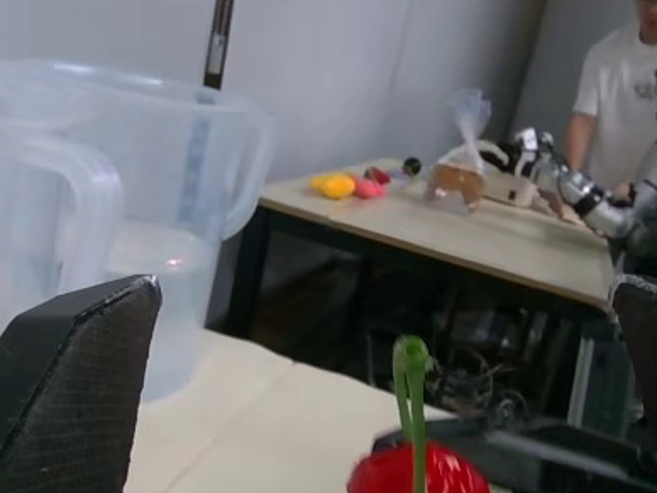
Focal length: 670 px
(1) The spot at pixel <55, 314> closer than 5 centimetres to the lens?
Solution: No.
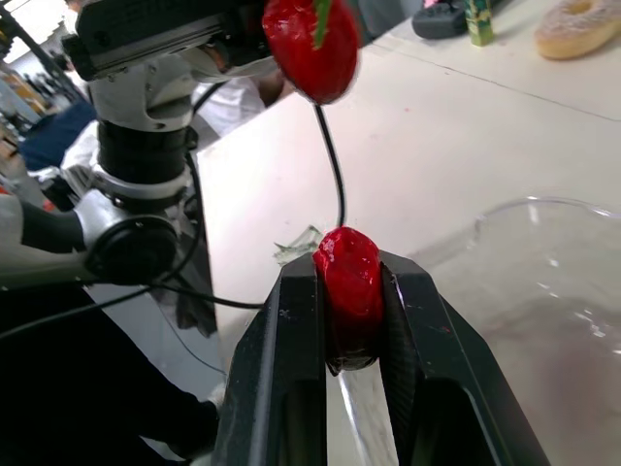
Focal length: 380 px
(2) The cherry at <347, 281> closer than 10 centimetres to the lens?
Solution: Yes.
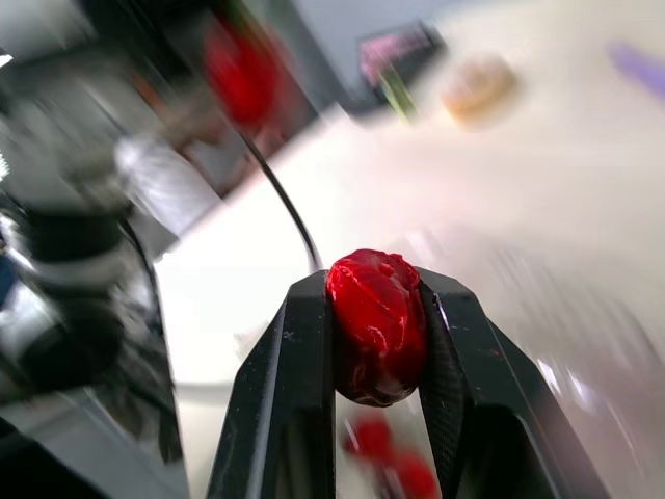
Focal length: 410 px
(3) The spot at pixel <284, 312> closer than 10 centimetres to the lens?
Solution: Yes.
